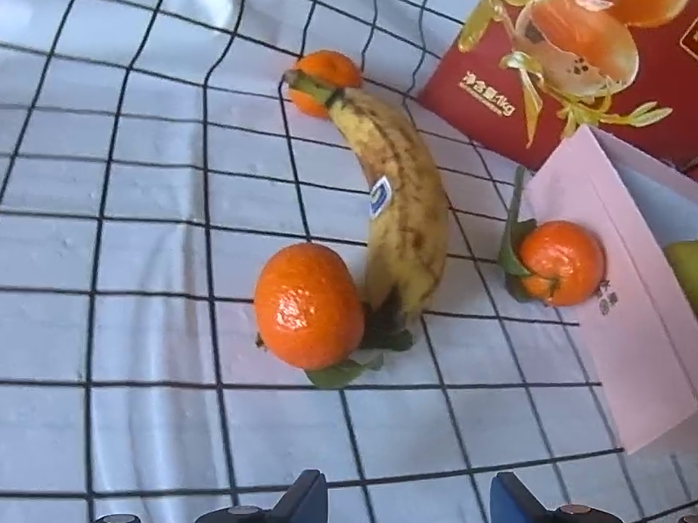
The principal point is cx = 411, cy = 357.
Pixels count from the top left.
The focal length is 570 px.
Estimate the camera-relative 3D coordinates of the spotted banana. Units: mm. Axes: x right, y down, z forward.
(0, -63, 246)

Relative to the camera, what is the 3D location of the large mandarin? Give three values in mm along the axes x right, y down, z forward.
(-32, -13, 183)

